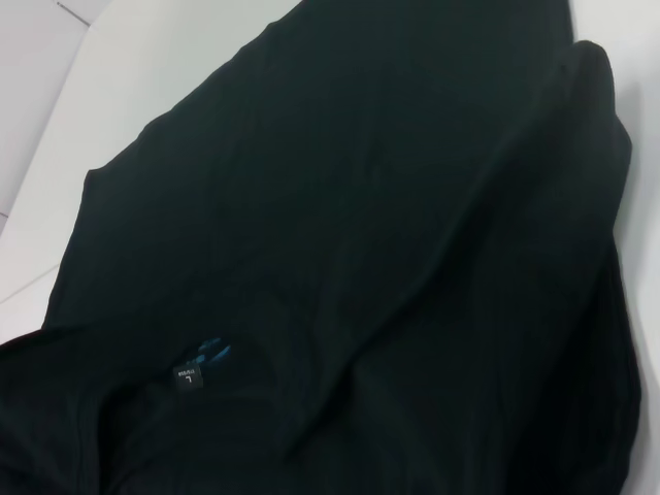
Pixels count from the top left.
The distance between the camera and the spot at (626, 88) comes out to 25.2 cm.
The distance between the camera and the spot at (139, 58) comes out to 79.3 cm.
The distance between the camera and the spot at (509, 41) comes out to 31.8 cm.
The distance between the camera and the spot at (29, 64) comes out to 100.4 cm.
The distance between the camera and the spot at (108, 21) comes out to 101.9 cm.
The distance between the camera and the spot at (227, 45) comes out to 59.5 cm.
Measured point to point, the spot at (227, 45) and the spot at (626, 88) are 42.7 cm apart.
Between the spot at (139, 58) and the spot at (70, 54), the distance is 34.7 cm.
